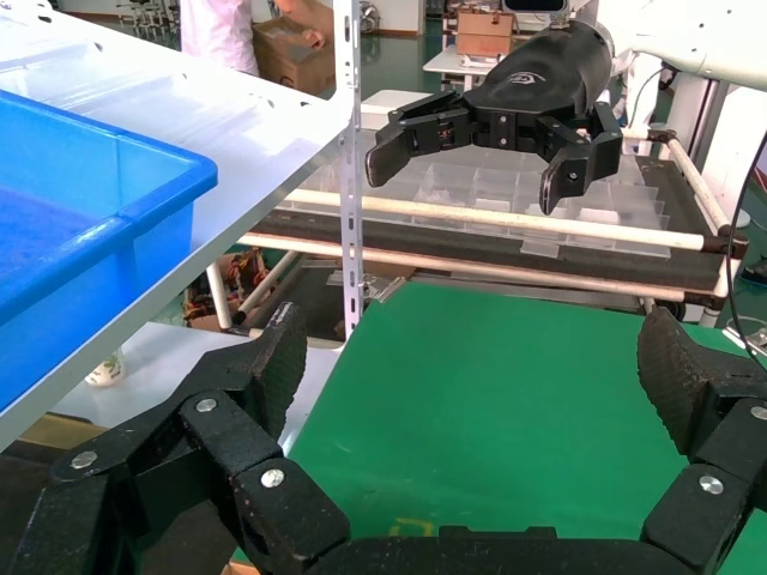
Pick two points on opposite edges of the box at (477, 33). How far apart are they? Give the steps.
Physical size ≈ 32.6 cm
Edges: (458, 32), (511, 35)
Apparent size = √((511 − 458)² + (35 − 32)²) = 53 px
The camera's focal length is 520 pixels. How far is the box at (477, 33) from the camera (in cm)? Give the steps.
Depth = focal length × physical size / apparent size = 520 × 32.6 / 53 = 319.8 cm
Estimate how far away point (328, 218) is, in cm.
104.2
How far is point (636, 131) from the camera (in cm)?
142.3
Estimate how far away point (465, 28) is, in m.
3.169
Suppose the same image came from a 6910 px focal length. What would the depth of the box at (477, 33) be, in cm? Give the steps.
Depth = focal length × physical size / apparent size = 6910 × 32.6 / 53 = 4250.3 cm
